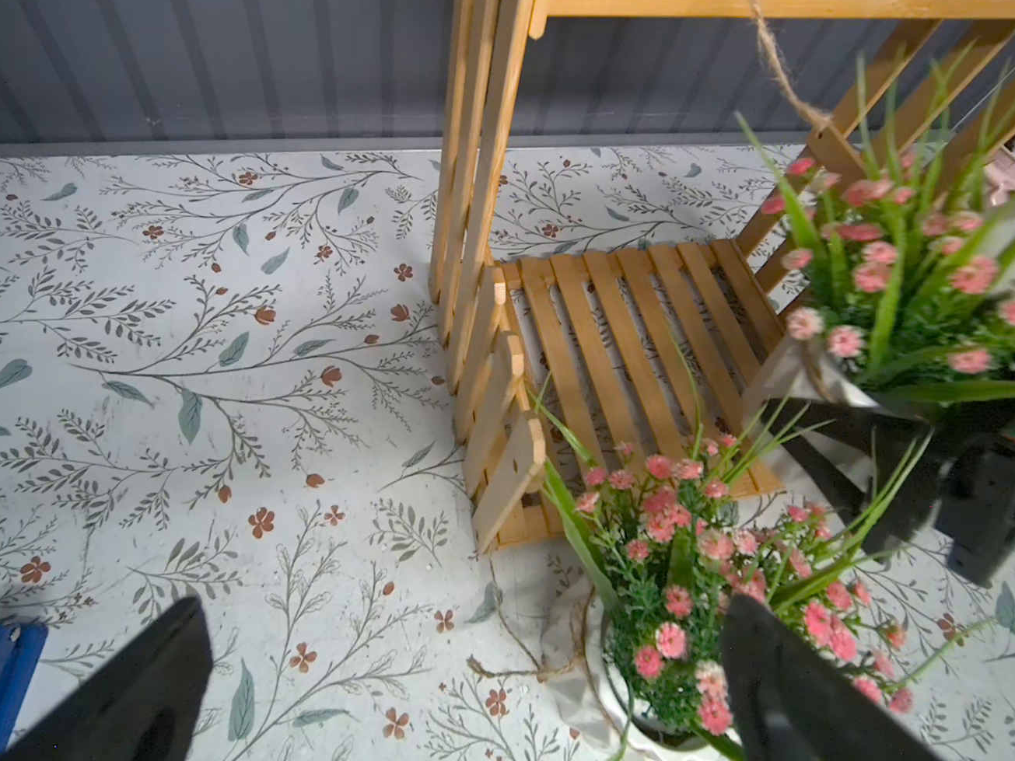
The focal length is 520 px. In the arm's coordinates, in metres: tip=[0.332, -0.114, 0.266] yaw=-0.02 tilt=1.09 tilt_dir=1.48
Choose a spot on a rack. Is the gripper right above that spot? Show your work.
Rack: pixel (688, 291)
Where the gripper would land: (411, 687)
Offset right in the image ~ 0.223 m
Offset up in the image ~ 0.266 m
Image right, in the arm's axes = (cos(yaw), sin(yaw)) = (cos(-0.02), sin(-0.02)) = (1.000, -0.020)
Image up, in the arm's axes = (-sin(yaw), cos(yaw)) = (0.020, 1.000)
Move = offset right * image right + offset up * image up = 0.223 * (1.000, -0.020) + 0.266 * (0.020, 1.000) = (0.228, 0.262) m
Goal = tip + move = (0.332, -0.114) + (0.228, 0.262) = (0.560, 0.148) m
Distance to move = sqrt(0.228**2 + 0.262**2) = 0.347 m
Lined up (within 0.02 m)? 0.347 >= 0.02, so no
